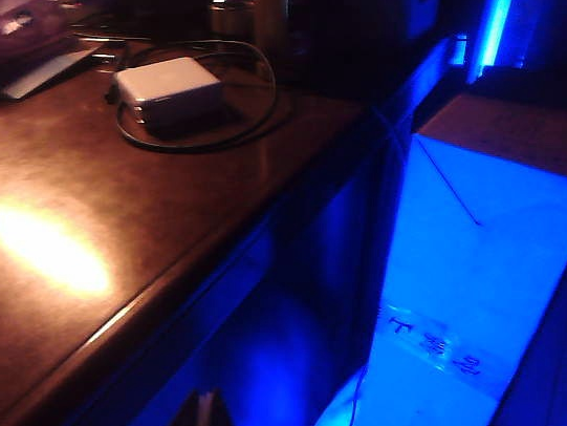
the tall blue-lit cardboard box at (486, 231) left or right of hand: right
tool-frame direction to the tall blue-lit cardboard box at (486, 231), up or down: down
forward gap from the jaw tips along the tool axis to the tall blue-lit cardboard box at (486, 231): 21.9 cm
